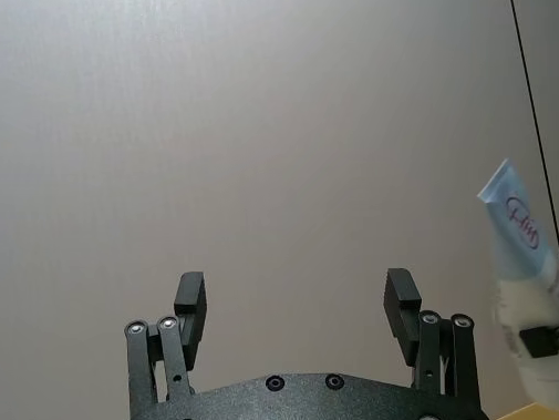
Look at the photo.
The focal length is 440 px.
- quick check: point (344,156) or point (82,365) closer to cam?
= point (82,365)
- Under 270 mm from the camera, point (517,395)?
= nope
- Estimate the distance that separates point (344,156) and point (517,395). Give it in millimetres. Leave out the unit.
= 360
